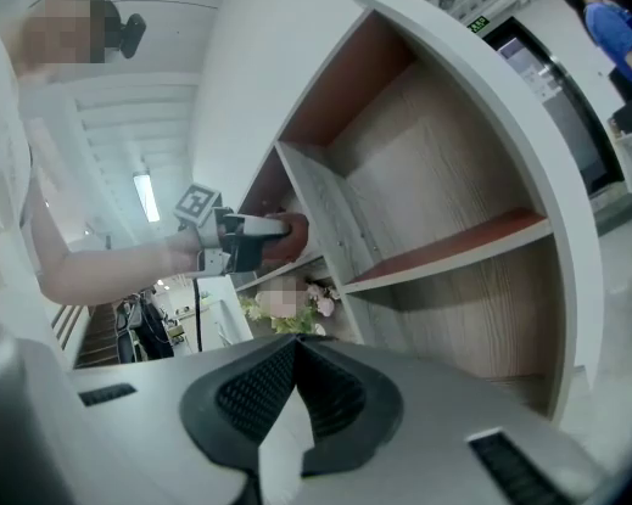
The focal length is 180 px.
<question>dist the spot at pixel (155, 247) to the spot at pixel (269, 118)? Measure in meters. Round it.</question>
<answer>Somewhere around 0.52 meters.</answer>
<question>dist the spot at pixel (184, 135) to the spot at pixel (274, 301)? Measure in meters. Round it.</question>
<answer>Somewhere around 2.26 meters.</answer>
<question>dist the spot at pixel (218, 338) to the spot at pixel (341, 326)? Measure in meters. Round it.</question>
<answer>Somewhere around 1.64 meters.</answer>
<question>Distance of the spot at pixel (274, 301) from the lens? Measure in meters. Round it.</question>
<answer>Depth: 0.49 meters.</answer>
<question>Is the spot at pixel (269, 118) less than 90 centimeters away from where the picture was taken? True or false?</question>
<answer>true</answer>
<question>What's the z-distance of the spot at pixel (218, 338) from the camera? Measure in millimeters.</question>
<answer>The spot at pixel (218, 338) sits about 1582 millimeters away.</answer>
